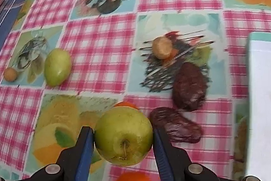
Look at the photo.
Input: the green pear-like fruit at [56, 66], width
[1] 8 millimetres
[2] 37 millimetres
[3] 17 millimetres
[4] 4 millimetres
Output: 2
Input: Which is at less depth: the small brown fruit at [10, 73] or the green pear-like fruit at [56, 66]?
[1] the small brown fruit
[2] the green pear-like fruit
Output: 2
